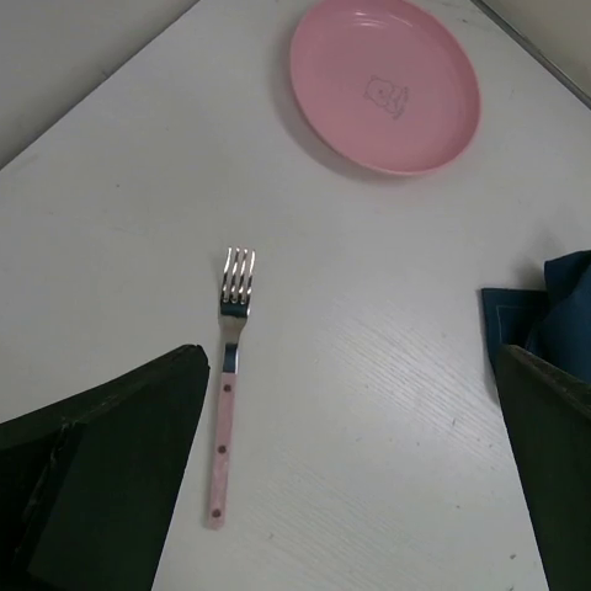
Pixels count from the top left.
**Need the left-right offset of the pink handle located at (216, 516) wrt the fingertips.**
Roughly 10.9 centimeters left.

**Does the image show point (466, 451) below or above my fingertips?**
Point (466, 451) appears below the fingertips in the image.

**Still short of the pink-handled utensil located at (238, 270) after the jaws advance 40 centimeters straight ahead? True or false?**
false

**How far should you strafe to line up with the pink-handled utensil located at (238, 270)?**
10.3 centimeters left to line up with the pink-handled utensil located at (238, 270).

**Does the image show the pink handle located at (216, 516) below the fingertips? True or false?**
True.

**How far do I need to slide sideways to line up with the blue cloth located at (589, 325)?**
Estimate: 20.6 centimeters right.

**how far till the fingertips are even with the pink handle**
I'd say 2.0 centimeters.

